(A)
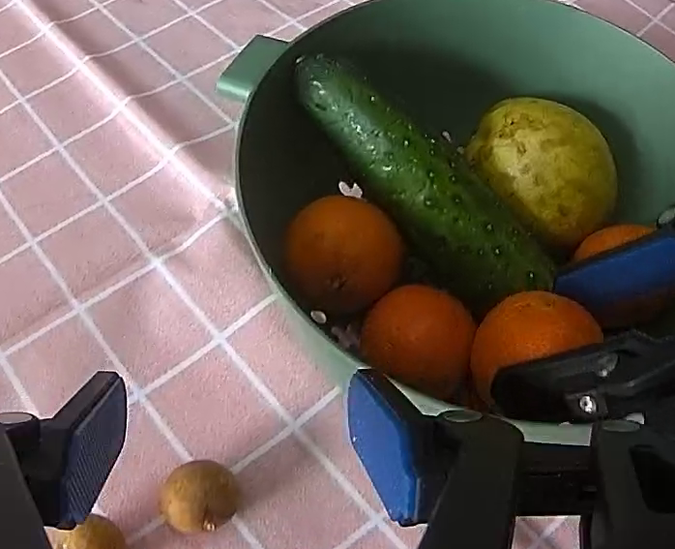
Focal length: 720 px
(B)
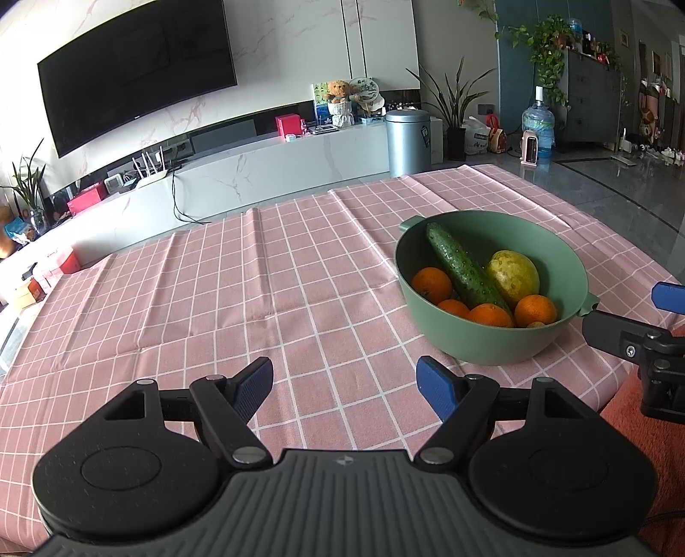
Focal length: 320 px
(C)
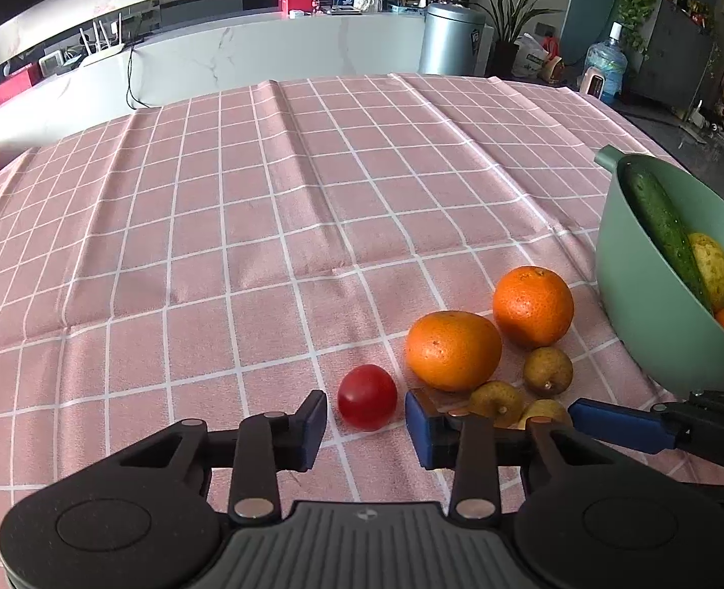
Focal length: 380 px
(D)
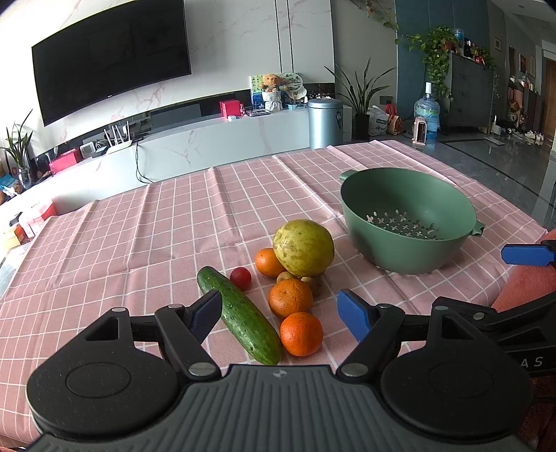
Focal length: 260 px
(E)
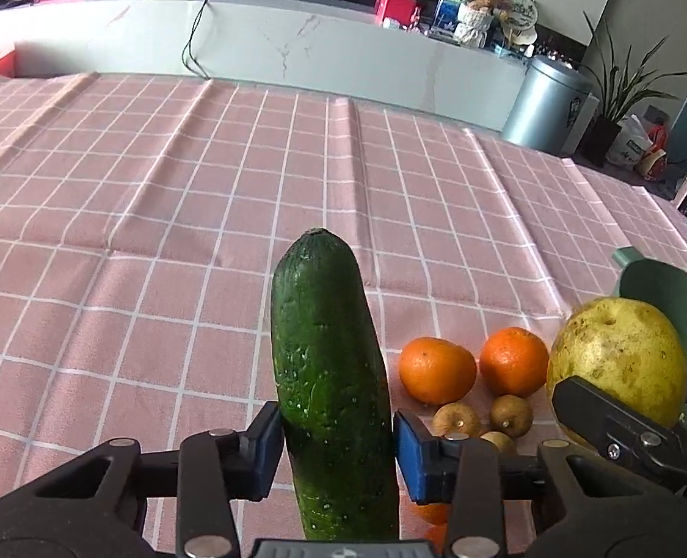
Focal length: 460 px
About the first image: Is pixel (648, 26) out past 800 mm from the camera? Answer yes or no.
No.
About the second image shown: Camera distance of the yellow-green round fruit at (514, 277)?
Around 293 mm.
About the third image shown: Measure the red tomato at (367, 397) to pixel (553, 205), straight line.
Around 240 mm.
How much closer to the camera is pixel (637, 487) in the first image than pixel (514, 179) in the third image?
212 mm.
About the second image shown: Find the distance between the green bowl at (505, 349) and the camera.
Around 227 mm.
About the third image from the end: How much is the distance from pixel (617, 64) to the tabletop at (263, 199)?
Around 2475 mm.
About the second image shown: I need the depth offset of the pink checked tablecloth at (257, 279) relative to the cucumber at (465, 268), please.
Around 129 mm.
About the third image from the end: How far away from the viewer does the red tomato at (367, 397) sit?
Around 153 mm.
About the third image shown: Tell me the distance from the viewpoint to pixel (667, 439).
Around 110 mm.
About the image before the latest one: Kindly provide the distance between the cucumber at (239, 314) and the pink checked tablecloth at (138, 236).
Around 293 mm.
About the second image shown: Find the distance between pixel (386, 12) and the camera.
Around 1465 mm.
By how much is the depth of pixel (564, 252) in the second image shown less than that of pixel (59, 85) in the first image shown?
79 mm.
